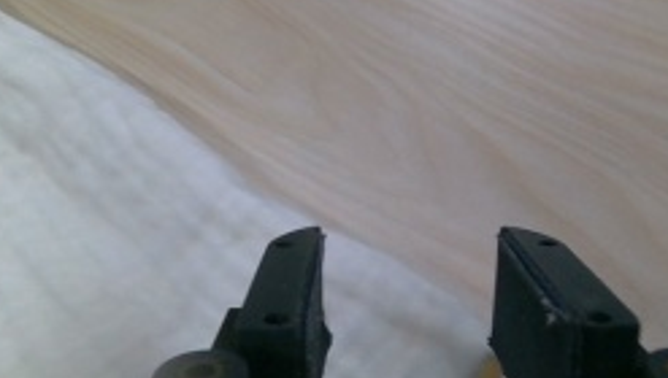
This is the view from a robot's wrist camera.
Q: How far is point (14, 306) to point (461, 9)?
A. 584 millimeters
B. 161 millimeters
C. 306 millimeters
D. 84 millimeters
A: B
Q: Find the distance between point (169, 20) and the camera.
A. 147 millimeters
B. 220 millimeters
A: B
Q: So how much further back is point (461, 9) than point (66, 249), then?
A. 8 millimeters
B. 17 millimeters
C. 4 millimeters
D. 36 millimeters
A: D
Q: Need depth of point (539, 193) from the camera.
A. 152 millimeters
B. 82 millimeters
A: A
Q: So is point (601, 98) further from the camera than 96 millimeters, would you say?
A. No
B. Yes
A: B
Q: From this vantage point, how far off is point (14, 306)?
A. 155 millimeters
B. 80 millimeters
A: A
